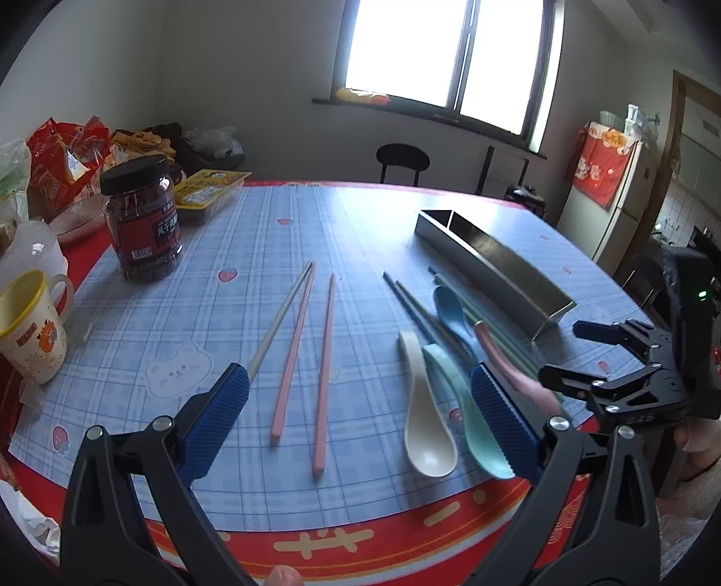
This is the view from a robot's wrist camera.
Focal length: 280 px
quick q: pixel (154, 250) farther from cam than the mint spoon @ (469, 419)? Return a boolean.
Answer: true
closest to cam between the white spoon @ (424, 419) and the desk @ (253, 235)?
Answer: the white spoon
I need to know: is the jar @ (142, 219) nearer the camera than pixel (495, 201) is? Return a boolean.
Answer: true
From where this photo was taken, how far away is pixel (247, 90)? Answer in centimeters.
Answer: 92.5 cm
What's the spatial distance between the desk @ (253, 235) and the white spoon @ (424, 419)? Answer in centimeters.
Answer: 33.6 cm
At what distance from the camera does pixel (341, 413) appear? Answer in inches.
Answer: 7.7 in
